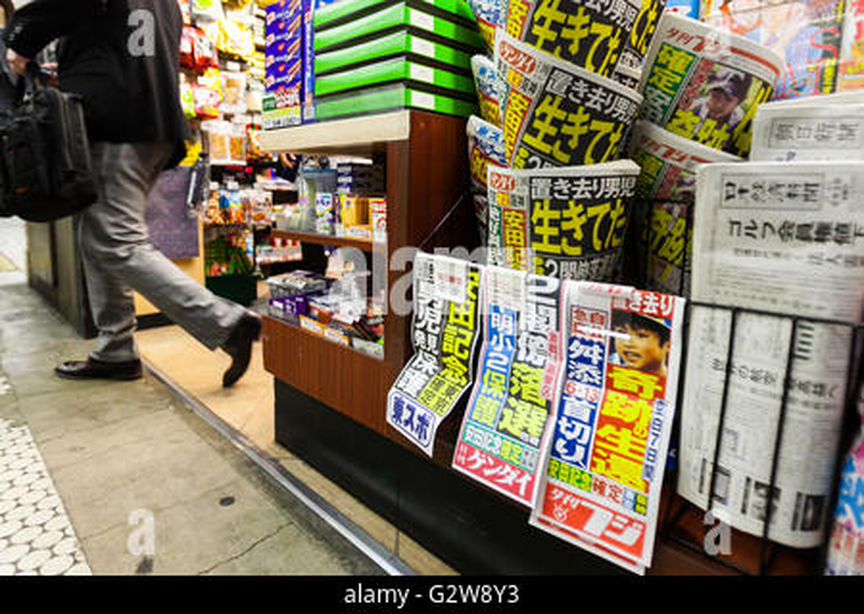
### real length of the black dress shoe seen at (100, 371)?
1.0ft.

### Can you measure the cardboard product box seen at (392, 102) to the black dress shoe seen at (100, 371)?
5.3ft.

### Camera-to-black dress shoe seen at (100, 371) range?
7.1ft.

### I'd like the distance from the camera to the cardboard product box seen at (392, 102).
3.8ft.

